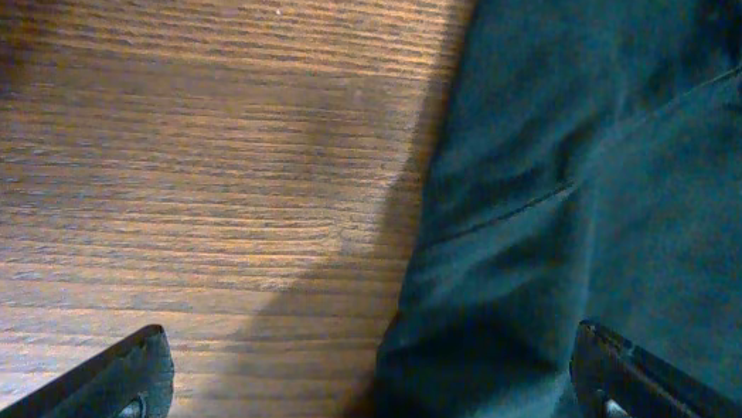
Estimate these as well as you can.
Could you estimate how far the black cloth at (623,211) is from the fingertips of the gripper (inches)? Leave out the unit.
3.8
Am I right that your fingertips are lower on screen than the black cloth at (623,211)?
yes
